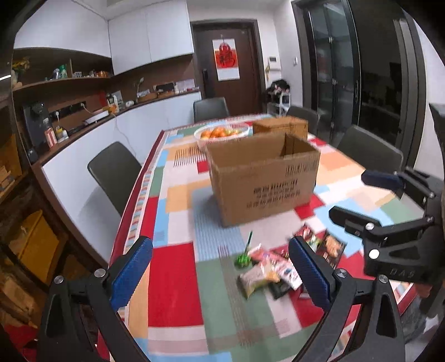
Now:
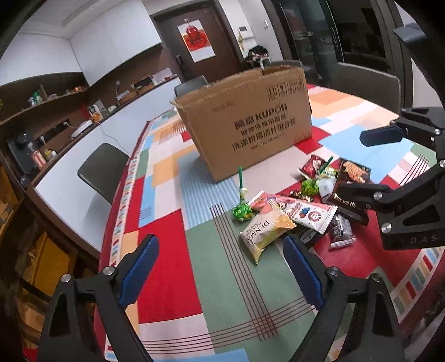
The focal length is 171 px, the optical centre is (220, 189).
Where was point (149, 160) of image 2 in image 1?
[163, 181]
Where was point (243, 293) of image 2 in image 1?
[235, 316]
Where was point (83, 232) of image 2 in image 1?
[79, 222]
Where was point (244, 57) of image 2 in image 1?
[266, 87]
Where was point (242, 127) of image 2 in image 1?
[259, 193]
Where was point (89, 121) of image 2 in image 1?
[106, 112]
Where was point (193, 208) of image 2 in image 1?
[203, 244]
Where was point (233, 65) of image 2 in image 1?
[254, 92]
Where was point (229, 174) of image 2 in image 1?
[237, 223]
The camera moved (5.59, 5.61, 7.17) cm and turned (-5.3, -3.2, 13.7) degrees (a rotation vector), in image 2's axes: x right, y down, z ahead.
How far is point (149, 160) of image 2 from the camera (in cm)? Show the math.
In image 1: (163, 181)
Lens distortion: too large to triangulate
Depth: about 52.9 cm
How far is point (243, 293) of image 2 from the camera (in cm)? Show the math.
In image 1: (235, 316)
Lens distortion: too large to triangulate
Depth: about 16.4 cm
